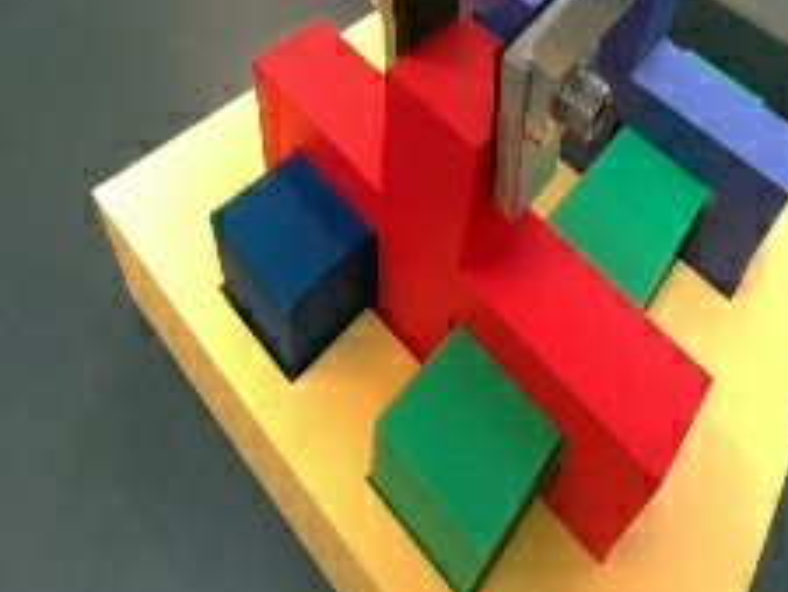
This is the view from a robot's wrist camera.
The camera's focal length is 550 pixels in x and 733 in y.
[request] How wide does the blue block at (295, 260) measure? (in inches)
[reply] 1.8 inches
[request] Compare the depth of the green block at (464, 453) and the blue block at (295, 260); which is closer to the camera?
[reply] the green block
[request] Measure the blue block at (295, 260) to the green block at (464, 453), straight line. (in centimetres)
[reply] 6.5 centimetres
